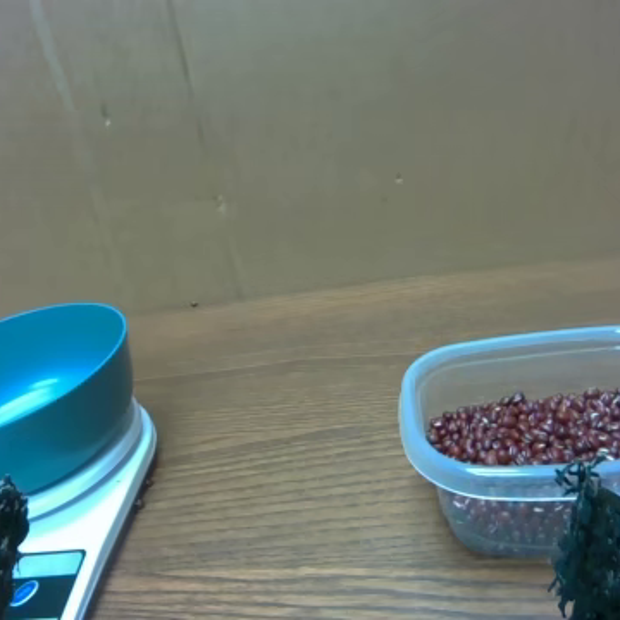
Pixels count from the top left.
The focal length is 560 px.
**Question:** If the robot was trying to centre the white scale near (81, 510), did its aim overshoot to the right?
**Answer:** Yes

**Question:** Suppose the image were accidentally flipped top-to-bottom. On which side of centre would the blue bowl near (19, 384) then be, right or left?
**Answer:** Left

